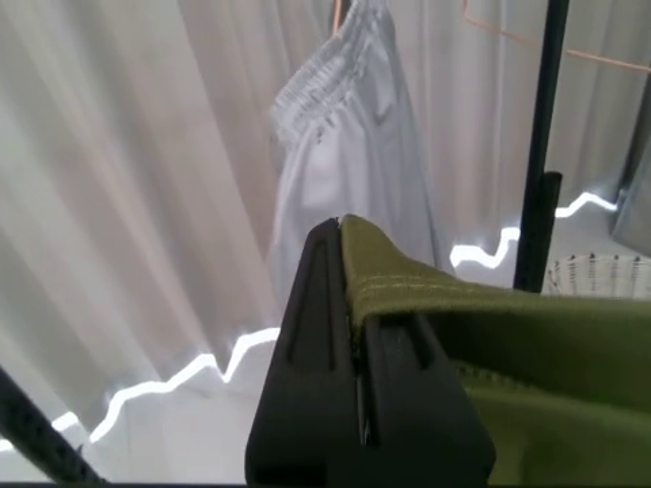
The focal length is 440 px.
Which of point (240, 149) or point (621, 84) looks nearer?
point (240, 149)

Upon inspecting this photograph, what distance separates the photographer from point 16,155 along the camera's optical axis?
879 millimetres

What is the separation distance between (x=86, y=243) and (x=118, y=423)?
0.56 metres

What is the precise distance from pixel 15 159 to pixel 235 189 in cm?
48.3

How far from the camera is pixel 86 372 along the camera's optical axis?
3.898 ft

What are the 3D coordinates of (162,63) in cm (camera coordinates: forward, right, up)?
(90.7, -34.8, 38.5)

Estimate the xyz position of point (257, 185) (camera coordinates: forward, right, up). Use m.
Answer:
(1.129, -0.179, 0.153)

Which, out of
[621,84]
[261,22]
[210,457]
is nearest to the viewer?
[261,22]

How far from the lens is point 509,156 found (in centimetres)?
148.0

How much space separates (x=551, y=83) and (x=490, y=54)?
82.7cm

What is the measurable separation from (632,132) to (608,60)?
282 millimetres

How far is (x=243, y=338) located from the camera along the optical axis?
4.479 feet

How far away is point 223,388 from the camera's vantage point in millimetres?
1283

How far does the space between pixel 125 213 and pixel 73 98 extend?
0.28m

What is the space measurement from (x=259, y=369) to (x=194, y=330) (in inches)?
9.00

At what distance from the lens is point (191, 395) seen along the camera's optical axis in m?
1.28

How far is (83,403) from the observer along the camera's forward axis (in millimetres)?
1211

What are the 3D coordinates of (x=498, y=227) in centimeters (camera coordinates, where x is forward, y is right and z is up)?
(162.4, 62.5, 6.2)

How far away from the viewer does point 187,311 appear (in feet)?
4.05

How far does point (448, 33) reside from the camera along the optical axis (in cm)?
116.3

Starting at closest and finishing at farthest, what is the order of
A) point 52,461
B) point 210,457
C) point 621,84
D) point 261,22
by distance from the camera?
point 52,461 → point 261,22 → point 210,457 → point 621,84

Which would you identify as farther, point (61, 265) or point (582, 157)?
point (582, 157)

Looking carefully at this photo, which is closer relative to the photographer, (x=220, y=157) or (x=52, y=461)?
(x=52, y=461)
